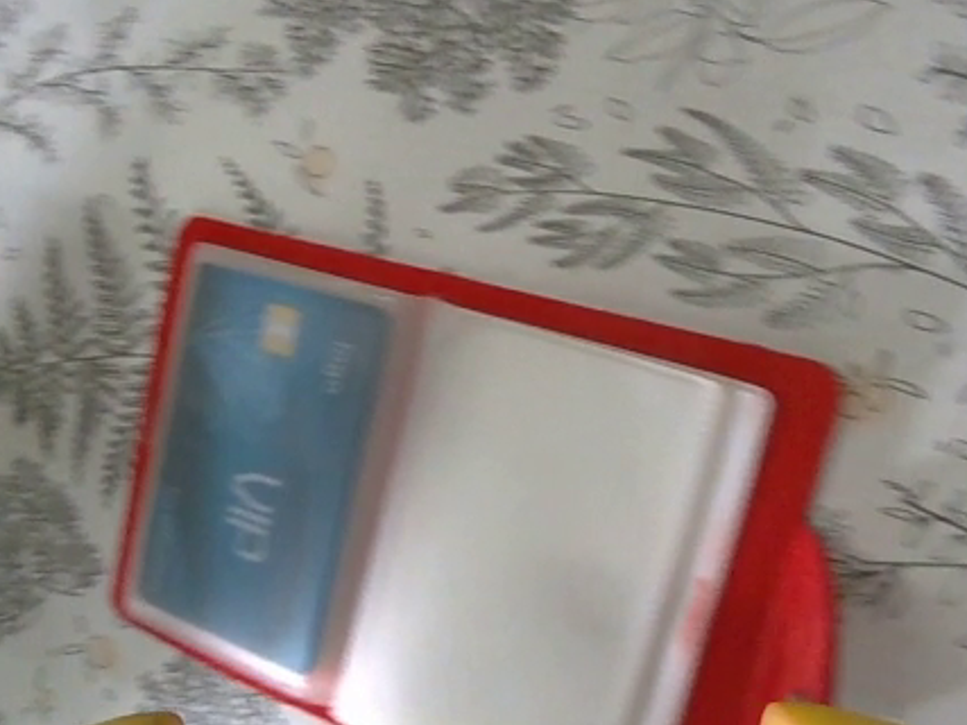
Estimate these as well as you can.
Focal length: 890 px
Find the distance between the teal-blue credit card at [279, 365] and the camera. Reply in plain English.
Maybe 20.1 centimeters.
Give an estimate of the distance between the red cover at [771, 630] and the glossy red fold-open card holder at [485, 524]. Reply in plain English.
Close to 5.8 centimeters.
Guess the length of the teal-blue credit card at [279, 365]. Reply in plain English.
8.5 centimeters, roughly.
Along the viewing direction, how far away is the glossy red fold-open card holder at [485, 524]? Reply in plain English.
It's roughly 18.2 centimeters from the lens.
